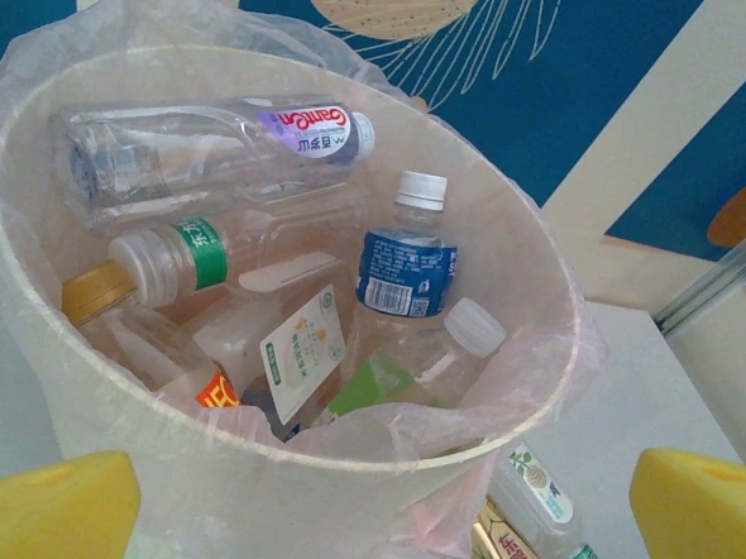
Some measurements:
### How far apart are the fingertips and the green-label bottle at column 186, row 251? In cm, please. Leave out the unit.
20.3

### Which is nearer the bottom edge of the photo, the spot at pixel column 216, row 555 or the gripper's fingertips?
The spot at pixel column 216, row 555.

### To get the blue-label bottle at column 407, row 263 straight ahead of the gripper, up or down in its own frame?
down

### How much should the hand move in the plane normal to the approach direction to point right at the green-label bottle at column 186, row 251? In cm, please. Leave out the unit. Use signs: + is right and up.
(-10.2, -2.2)

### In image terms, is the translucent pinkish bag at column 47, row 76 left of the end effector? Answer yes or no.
Yes.

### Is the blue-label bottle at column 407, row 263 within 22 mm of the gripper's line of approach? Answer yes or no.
No.

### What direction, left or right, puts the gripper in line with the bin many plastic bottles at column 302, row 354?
left

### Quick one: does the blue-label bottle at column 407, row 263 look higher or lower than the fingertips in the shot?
Higher.

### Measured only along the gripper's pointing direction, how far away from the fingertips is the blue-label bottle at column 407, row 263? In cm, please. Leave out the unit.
21.2

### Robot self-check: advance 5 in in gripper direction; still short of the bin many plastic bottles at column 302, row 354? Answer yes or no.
Yes.

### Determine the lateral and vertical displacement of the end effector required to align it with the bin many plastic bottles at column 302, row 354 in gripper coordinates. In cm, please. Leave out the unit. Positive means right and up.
(-5.2, -11.0)

